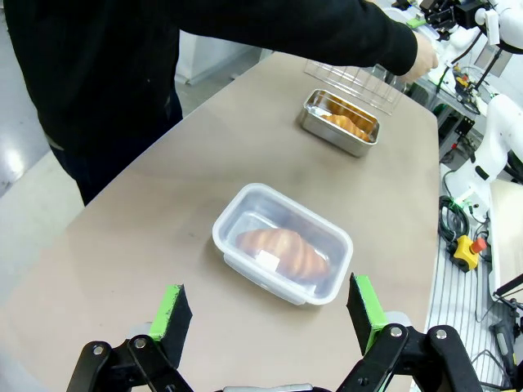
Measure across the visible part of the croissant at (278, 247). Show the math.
True size ≈ 13.4 cm
Edges: (251, 231), (325, 276)
Apparent size = √((325 - 251)² + (276 - 231)²) = 87 px
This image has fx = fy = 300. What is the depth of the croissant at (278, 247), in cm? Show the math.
Distance = focal length × true size / apparent size = 300 × 13.4 / 87 = 46.2 cm
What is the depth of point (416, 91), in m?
2.133
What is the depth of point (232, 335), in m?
0.372
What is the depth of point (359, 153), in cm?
64.1
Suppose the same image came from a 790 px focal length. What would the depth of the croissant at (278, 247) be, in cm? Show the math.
Distance = focal length × true size / apparent size = 790 × 13.4 / 87 = 121.7 cm
